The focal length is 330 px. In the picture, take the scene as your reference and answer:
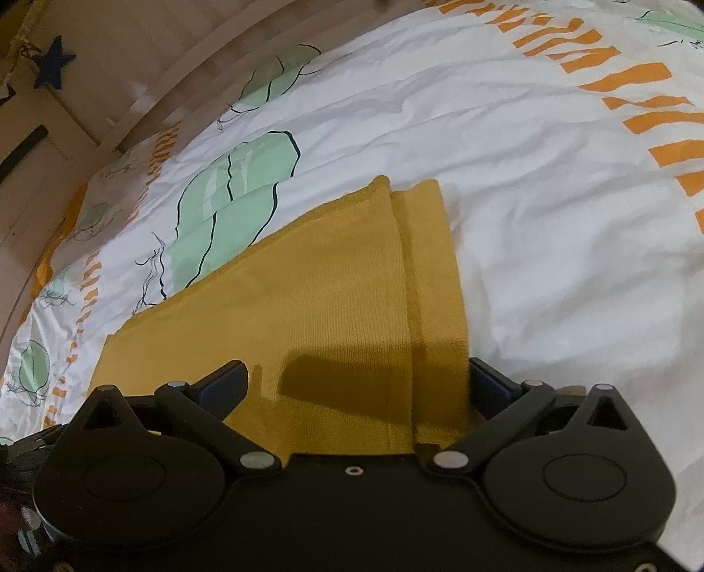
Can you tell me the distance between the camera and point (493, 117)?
7.47 inches

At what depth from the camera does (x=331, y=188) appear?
0.239 meters

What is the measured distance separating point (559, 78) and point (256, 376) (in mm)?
294

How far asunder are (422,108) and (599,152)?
14.8cm

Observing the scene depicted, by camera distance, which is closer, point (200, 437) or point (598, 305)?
point (200, 437)

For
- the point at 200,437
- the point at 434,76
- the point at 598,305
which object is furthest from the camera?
the point at 434,76

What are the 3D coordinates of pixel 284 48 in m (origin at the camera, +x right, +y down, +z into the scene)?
(-0.187, -0.627, 0.677)

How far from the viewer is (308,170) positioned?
263mm

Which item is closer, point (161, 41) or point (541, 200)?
point (541, 200)

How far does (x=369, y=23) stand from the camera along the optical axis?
0.522 m

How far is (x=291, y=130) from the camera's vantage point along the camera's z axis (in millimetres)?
317

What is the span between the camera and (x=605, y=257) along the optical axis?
0.365 ft

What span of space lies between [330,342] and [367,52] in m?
0.417

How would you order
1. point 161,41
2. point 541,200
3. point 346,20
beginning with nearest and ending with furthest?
point 541,200, point 346,20, point 161,41

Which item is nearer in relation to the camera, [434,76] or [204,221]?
[434,76]

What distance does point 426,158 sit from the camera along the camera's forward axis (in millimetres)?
203

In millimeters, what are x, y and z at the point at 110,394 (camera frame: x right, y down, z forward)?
(-70, 30, 71)

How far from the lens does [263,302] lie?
0.197m

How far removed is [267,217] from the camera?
26.8cm

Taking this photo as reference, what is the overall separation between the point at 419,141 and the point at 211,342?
0.203 metres

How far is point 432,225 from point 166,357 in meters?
0.227

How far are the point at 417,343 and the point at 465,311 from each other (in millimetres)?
26

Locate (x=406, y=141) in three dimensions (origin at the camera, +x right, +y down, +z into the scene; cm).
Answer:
(3.7, -10.8, 22.4)
